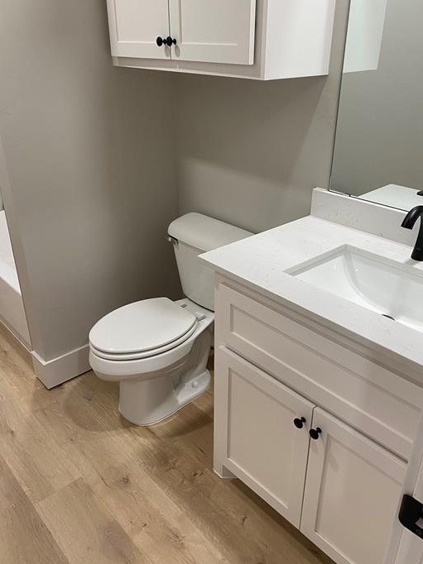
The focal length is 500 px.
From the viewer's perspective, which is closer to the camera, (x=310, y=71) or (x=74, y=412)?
(x=310, y=71)

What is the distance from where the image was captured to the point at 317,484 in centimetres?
136

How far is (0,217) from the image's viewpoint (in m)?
3.17

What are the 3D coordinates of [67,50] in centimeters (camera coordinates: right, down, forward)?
(-53, -85, 181)

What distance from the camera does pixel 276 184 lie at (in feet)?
6.28

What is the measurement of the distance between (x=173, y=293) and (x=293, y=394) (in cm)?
139

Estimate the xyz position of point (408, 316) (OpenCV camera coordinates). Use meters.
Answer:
(0.56, 0.10, 1.41)

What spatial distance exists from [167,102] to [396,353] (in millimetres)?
1627

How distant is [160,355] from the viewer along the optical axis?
185 cm

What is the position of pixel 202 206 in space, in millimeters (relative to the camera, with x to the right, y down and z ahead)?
(-42, -353, 2298)

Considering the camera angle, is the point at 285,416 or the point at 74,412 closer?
the point at 285,416

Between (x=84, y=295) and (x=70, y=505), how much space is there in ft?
2.86

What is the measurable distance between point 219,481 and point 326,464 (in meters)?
0.61

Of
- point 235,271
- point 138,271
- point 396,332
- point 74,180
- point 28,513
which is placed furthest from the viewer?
point 138,271

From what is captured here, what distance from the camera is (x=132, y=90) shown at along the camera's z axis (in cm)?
206

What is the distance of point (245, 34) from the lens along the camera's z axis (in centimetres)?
136

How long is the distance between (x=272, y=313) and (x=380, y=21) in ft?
3.03

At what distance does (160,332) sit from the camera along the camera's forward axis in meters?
1.90

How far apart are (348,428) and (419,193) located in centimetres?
68

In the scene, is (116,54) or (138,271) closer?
(116,54)

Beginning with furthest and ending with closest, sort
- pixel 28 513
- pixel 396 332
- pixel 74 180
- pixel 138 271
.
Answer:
pixel 138 271 > pixel 74 180 > pixel 28 513 > pixel 396 332

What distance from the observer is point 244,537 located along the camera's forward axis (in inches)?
63.9

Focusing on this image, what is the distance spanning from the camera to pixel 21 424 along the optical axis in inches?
81.4
